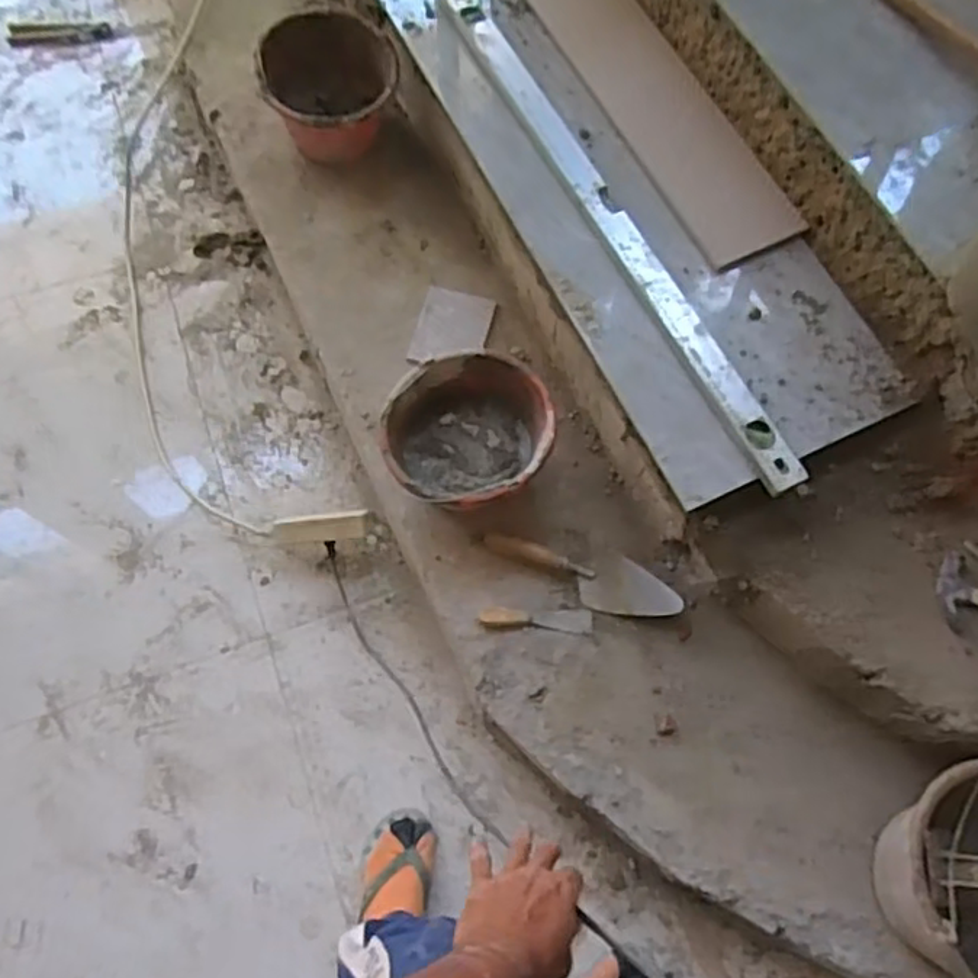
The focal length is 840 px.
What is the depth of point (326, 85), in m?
1.388
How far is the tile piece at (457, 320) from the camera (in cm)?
141.4
